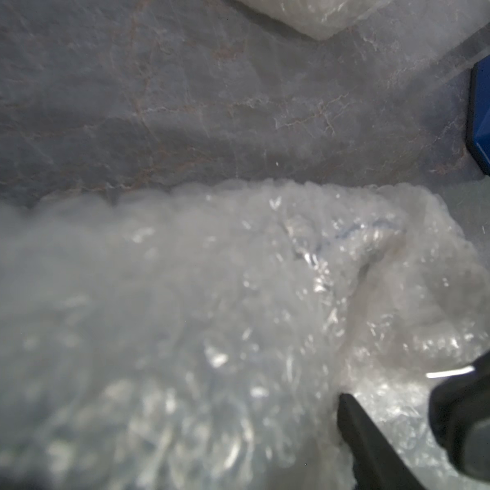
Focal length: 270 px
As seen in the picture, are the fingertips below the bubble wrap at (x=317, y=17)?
Yes.
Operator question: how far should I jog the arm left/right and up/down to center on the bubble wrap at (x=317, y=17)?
Move the gripper 2.0 cm to the right and 11.8 cm up.
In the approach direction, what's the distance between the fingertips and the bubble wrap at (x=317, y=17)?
It's 8.9 cm.
